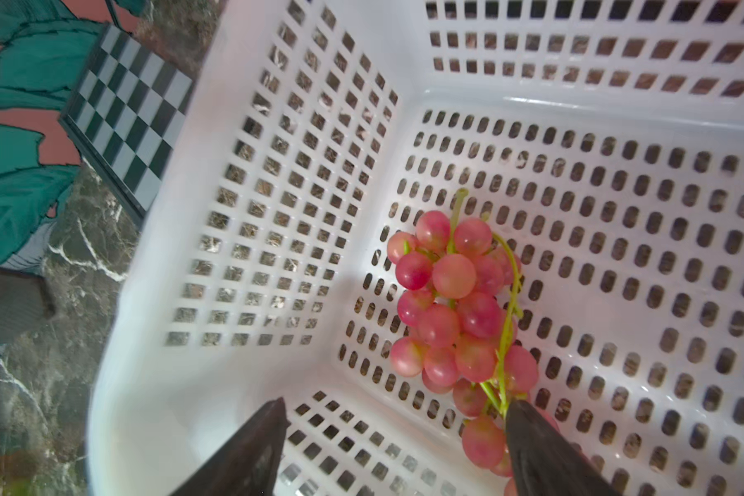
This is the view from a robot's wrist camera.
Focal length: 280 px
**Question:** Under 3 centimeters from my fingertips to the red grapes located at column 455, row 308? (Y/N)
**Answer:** N

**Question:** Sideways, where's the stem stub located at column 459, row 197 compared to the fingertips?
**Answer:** 38 millimeters right

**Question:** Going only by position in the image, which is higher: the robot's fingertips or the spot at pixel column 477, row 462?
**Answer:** the robot's fingertips

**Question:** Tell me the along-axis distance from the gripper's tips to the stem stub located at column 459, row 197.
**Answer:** around 99 millimeters

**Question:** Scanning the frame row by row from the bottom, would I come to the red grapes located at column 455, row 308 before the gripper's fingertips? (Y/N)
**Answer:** N

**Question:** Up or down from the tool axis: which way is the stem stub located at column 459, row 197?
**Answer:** up

